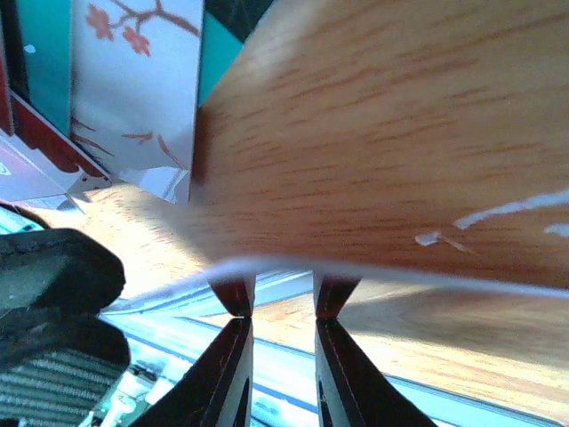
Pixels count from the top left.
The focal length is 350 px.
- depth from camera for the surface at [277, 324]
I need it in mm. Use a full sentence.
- The depth of the surface at [277, 324] is 117 millimetres.
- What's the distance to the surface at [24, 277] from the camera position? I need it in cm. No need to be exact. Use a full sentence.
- Measured from the camera, the surface at [24, 277] is 6 centimetres away.
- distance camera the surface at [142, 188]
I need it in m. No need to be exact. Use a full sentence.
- The surface at [142, 188] lies at roughly 0.07 metres from the camera.
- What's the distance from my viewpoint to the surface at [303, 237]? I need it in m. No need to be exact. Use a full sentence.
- The depth of the surface at [303, 237] is 0.06 metres.
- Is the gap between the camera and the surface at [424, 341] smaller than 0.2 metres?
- yes
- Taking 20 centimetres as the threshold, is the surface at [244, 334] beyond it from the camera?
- no
